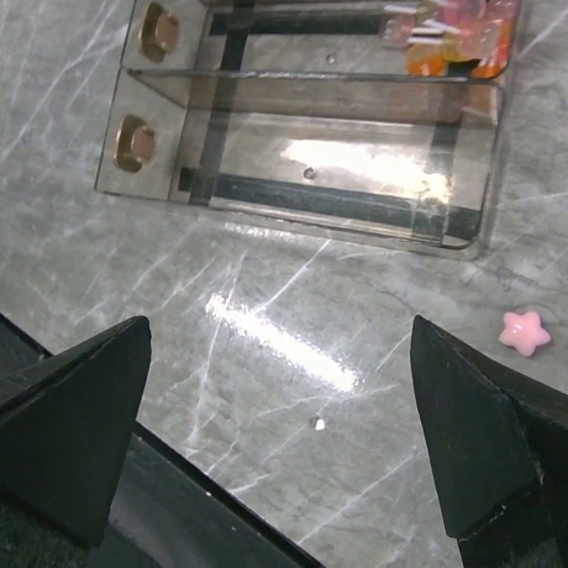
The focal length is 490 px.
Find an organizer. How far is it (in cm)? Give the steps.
Position in the image: (267, 108)
Opposite edges: (122, 56), (500, 119)
Apparent span = √((500 − 122)² + (119 − 56)²) = 383 px
Physical span ≈ 23.4 cm
Depth = focal length × physical span / apparent span = 490 × 23.4 / 383 = 29.9 cm
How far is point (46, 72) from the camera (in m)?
0.428
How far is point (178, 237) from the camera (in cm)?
35.3
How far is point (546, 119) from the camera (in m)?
0.264
